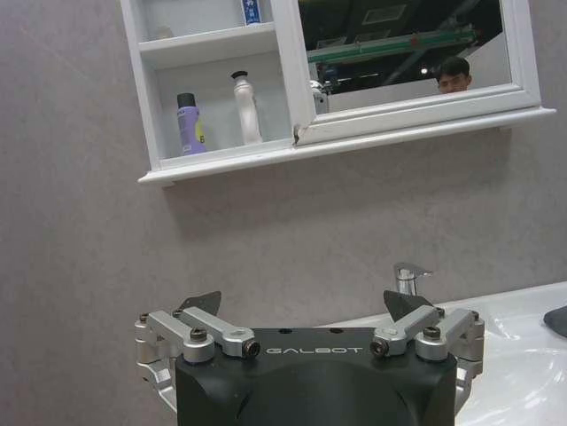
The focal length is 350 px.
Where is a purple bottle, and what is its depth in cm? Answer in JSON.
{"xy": [188, 113], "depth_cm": 66.2}
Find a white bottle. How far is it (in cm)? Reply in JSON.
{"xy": [243, 89], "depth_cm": 66.7}
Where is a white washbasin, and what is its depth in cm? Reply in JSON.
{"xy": [520, 390], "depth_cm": 63.3}
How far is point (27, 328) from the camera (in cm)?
76.7
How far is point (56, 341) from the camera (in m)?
0.77
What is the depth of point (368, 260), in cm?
77.5
